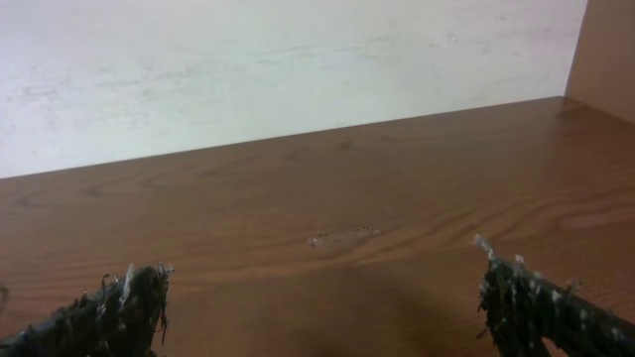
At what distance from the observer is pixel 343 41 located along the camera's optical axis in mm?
551

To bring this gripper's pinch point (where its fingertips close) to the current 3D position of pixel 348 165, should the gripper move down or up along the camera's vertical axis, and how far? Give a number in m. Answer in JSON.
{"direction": "up", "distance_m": 0.053}

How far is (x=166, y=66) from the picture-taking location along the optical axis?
54.1cm

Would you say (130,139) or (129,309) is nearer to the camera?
(129,309)

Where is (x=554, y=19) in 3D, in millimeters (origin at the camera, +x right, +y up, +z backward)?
(427, 281, -568)

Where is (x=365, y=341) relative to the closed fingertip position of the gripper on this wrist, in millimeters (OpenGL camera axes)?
(41, -97, -160)

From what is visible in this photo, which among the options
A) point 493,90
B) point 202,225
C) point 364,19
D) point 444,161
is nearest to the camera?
point 202,225

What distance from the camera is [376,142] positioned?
1.831 feet

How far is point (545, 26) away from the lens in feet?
1.878

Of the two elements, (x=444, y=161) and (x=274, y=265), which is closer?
(x=274, y=265)

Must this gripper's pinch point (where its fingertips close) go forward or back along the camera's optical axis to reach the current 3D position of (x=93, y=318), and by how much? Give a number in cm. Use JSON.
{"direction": "back", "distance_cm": 2.7}

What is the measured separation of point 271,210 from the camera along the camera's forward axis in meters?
0.422

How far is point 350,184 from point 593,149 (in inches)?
14.16

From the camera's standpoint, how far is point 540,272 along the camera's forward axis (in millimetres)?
293

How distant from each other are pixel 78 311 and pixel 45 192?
61.5 cm

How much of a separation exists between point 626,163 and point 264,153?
0.525 m

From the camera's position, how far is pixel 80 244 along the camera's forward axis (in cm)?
40.5

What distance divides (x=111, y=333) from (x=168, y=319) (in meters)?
0.255

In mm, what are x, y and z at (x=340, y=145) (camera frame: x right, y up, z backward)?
(46, 55, -566)

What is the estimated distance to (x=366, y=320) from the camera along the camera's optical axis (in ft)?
0.890

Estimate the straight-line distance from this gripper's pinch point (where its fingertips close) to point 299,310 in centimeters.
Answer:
21.1

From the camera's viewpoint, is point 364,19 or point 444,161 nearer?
point 444,161

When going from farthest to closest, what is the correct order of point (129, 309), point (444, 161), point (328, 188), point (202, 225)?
point (444, 161) → point (328, 188) → point (202, 225) → point (129, 309)

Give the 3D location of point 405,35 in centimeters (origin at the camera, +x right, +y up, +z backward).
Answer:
(15.8, 24.6, -55.6)

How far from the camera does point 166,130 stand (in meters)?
0.594

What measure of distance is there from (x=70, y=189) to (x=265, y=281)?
425 millimetres

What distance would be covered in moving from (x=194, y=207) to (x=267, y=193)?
0.102 metres
